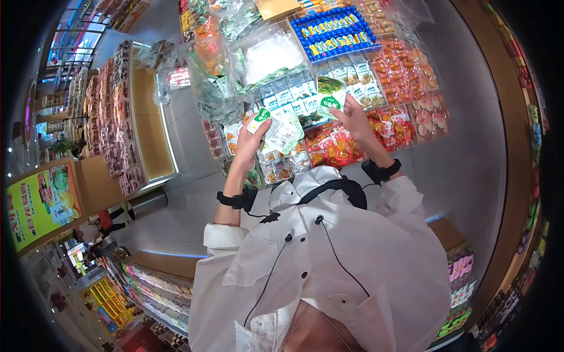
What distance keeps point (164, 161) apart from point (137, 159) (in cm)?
52.1

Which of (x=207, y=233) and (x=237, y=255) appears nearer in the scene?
(x=237, y=255)

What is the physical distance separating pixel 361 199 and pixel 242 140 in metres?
0.391

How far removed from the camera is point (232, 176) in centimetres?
40.9

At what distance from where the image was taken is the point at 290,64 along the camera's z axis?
557mm

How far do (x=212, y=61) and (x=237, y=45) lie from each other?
9.17 inches

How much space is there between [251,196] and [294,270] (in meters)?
0.246

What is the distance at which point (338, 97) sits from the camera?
387 millimetres

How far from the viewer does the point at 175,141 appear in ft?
6.345

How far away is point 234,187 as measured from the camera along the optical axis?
0.412m

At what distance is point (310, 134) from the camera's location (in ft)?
2.737

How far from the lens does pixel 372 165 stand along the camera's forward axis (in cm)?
41.0

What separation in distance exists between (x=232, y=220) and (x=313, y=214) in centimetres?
19.2

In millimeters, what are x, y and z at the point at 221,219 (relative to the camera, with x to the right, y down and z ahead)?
(-140, 105, 403)

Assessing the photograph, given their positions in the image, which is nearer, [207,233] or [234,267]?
[234,267]

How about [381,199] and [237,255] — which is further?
[381,199]

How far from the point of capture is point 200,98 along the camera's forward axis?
2.186 ft

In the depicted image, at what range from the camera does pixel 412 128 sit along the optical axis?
678 mm

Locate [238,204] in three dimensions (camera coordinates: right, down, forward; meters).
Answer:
(-0.102, 0.071, 0.431)

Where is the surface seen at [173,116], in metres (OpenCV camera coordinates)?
(-1.336, -0.745, 1.878)

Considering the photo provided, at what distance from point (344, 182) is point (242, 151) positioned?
1.105 ft
